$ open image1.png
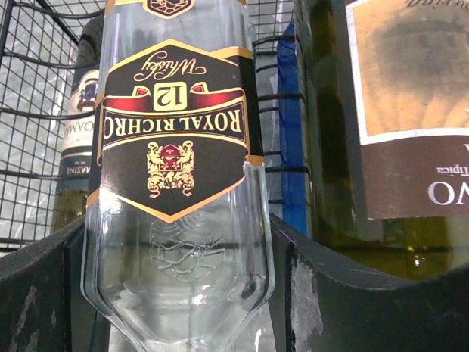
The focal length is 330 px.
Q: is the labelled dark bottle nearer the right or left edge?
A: Left
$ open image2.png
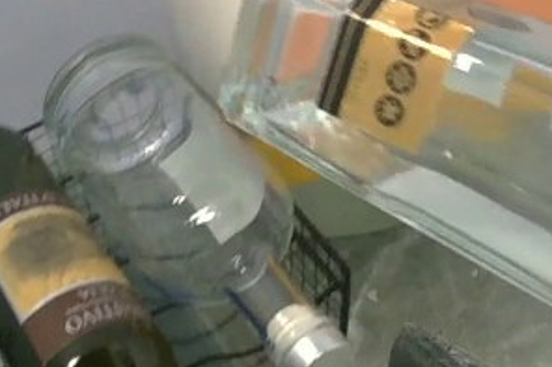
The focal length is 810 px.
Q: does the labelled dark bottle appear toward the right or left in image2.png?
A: Left
